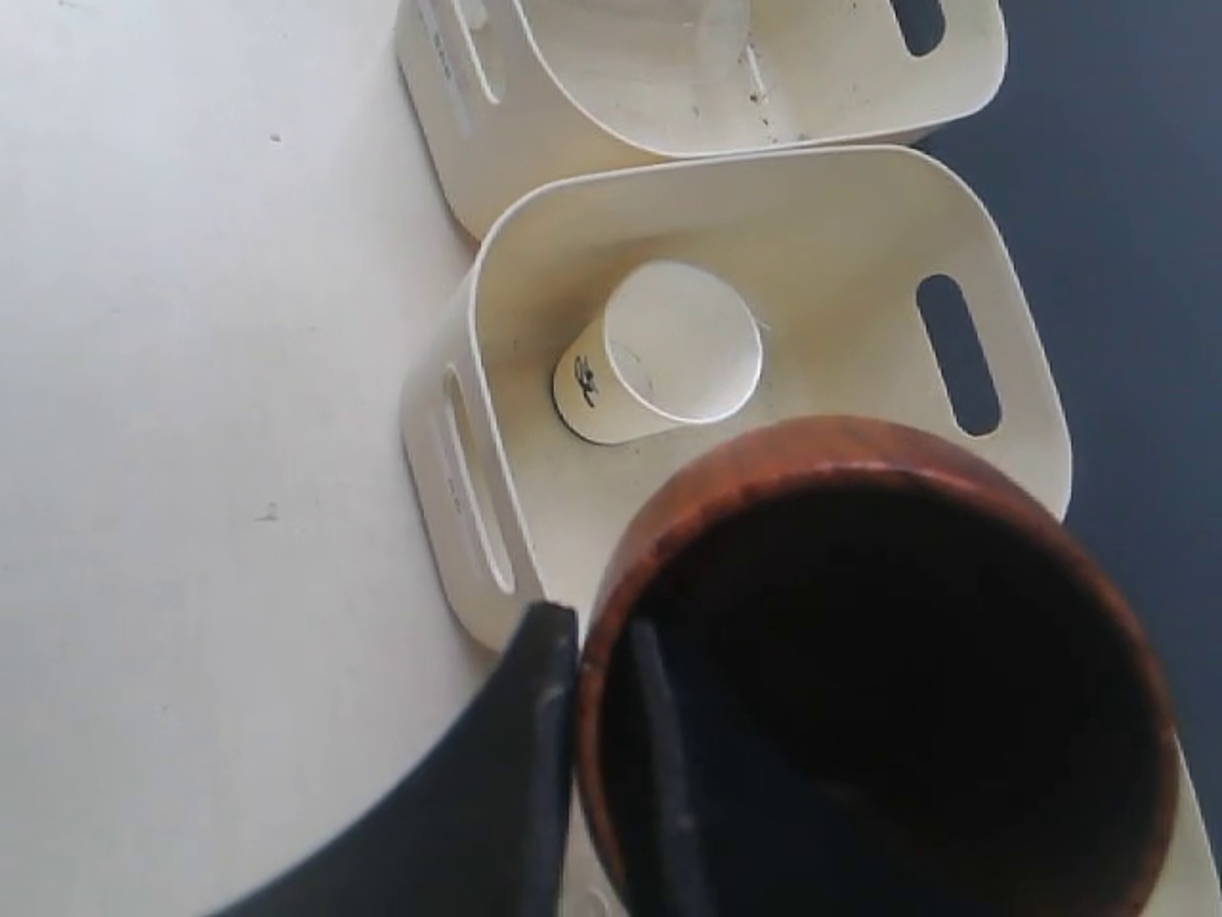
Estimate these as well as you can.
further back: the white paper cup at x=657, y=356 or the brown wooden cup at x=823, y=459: The white paper cup
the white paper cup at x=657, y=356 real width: 6.8 centimeters
